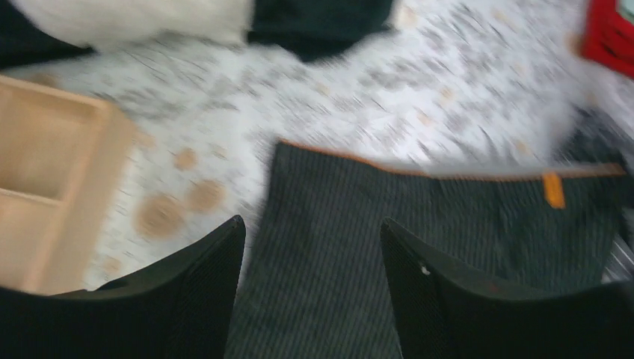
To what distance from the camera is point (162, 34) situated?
30.6 cm

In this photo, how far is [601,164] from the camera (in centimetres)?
32.0

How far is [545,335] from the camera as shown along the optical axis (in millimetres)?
48

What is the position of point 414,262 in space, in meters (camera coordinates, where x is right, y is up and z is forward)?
(0.030, -0.024, 0.099)

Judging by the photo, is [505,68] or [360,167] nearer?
[360,167]

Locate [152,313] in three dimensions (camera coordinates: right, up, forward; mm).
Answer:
(-34, -27, 65)

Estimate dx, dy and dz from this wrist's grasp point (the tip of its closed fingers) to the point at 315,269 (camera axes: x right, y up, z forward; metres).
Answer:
(0.000, -0.054, 0.123)

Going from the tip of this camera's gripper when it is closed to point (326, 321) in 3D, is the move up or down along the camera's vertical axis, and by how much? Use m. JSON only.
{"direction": "down", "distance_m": 0.096}

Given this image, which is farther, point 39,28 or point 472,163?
point 472,163

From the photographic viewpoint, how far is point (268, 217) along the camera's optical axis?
0.917 ft

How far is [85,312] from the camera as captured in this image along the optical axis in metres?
0.047

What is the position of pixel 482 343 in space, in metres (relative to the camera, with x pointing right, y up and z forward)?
(0.031, -0.030, 0.060)

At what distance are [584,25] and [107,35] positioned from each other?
20.25 inches

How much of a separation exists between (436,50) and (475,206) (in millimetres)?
174

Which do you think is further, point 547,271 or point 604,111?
point 604,111

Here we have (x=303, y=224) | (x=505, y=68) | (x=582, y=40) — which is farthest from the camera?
(x=582, y=40)

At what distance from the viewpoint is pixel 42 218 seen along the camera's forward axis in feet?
0.827

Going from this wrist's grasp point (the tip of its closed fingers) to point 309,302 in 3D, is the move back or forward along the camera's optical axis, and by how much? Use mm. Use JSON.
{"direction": "forward", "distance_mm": 116}

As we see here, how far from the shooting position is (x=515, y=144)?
1.096 ft

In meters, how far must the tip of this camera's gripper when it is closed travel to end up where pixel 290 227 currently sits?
0.132

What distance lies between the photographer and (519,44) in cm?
36.6

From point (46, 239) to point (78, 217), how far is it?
0.026 meters

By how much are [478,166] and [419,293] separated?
0.872ft

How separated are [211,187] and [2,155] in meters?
0.158

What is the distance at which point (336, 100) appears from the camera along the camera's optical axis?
31.6 cm

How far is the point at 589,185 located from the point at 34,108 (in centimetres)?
50.4

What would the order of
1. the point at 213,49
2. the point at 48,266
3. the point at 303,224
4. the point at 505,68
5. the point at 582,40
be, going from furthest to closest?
the point at 582,40, the point at 505,68, the point at 213,49, the point at 303,224, the point at 48,266
